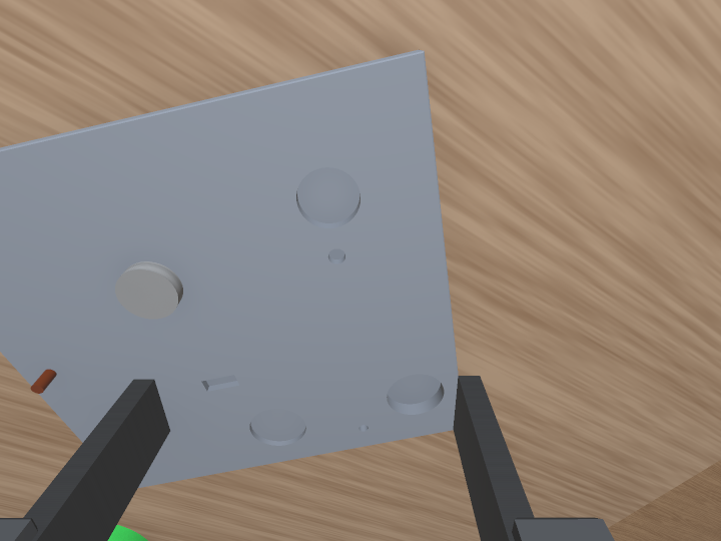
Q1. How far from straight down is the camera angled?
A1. 31°.

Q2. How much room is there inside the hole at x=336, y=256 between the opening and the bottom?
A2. 0.4cm.

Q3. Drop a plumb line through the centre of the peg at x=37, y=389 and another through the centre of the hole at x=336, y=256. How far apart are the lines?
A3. 15.9cm.

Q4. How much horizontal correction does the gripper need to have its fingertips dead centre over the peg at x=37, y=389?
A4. 14.4cm.

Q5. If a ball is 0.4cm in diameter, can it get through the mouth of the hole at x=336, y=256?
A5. Yes.

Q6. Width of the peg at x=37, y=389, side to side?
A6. 0.6cm.

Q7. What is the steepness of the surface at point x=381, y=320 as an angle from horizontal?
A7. 0°.

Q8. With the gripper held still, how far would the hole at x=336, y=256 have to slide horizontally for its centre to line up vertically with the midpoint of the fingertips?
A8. 1.7cm.

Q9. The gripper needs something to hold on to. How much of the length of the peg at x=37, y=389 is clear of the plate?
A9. 1.1cm.

